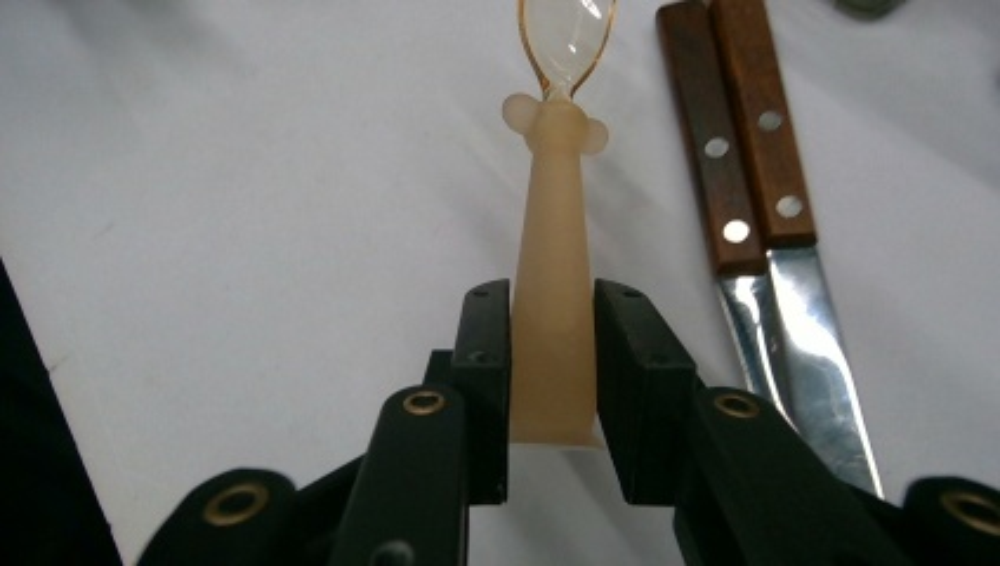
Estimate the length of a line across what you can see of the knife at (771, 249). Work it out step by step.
True size ≈ 2.8 cm
Edges: (712, 264), (816, 239)
Size in the image = √((816 − 712)² + (264 − 239)²) = 107 px
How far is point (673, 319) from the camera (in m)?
0.133
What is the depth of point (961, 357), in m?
0.122
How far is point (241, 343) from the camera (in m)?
0.143
